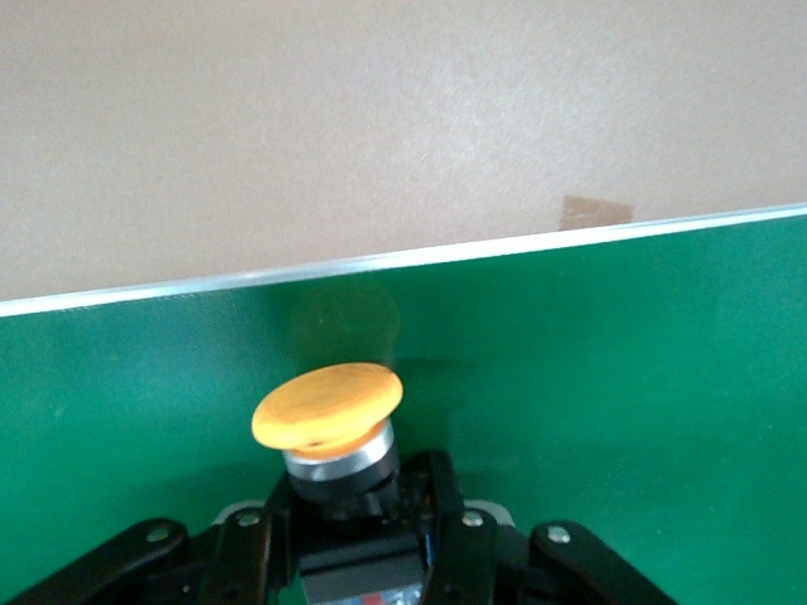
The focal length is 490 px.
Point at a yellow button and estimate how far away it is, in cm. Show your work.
Location: (325, 412)
Edge pixels: (252, 431), (401, 394)
Apparent span = sqrt((401 - 252)^2 + (431 - 394)^2) = 154 px
Actual span: about 3.9 cm
Distance from the camera = focal length * actual span / apparent span = 490 * 3.9 / 154 = 12.4 cm
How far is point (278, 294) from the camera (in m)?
0.137
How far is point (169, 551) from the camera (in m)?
0.106
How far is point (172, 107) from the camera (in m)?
0.199
